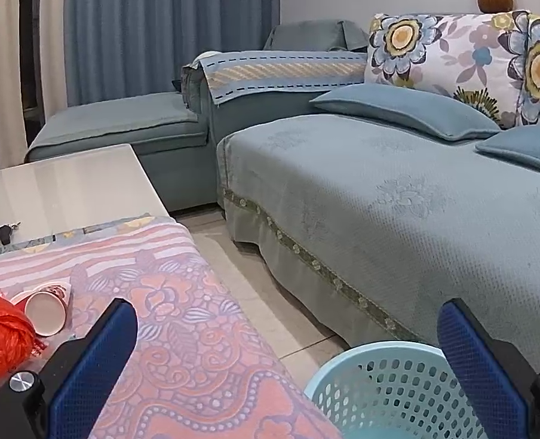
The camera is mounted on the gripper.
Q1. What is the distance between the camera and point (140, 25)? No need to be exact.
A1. Approximately 201 cm.

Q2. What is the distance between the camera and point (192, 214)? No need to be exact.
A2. Approximately 159 cm.

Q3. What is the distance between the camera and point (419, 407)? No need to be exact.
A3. Approximately 53 cm.

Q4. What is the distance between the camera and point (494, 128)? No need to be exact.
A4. Approximately 89 cm.

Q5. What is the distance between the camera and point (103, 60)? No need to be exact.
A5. Approximately 202 cm.

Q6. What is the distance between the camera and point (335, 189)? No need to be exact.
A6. Approximately 73 cm.

